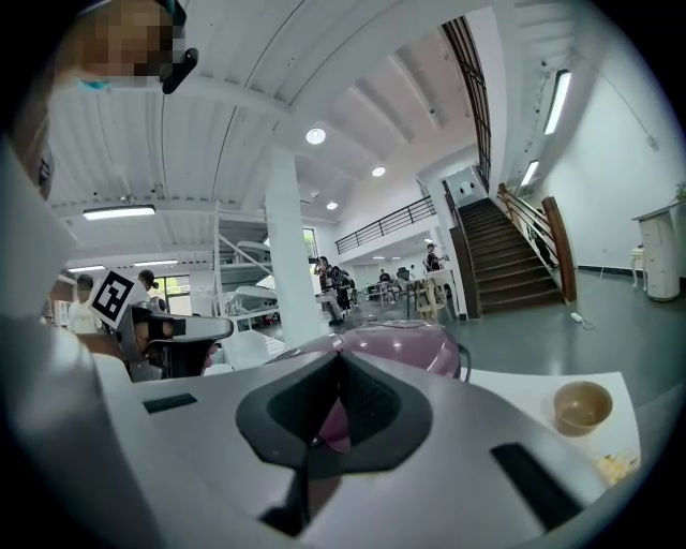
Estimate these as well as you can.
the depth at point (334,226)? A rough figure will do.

About 9.0 meters

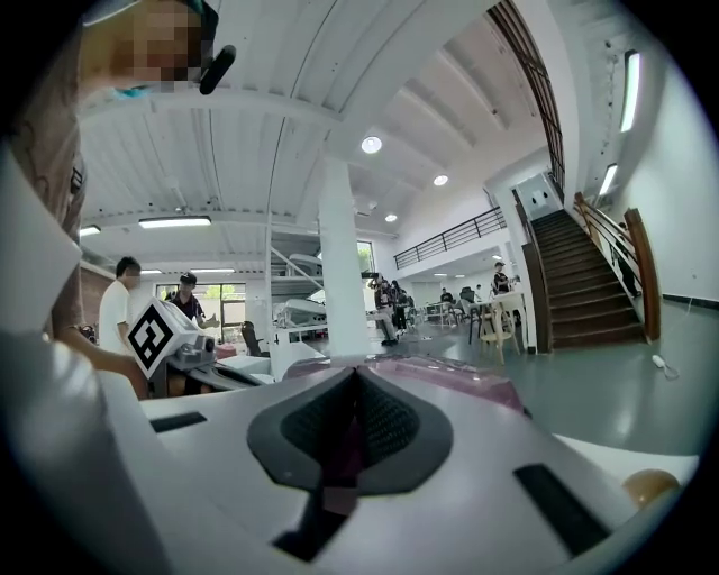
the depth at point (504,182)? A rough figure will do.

About 4.6 meters

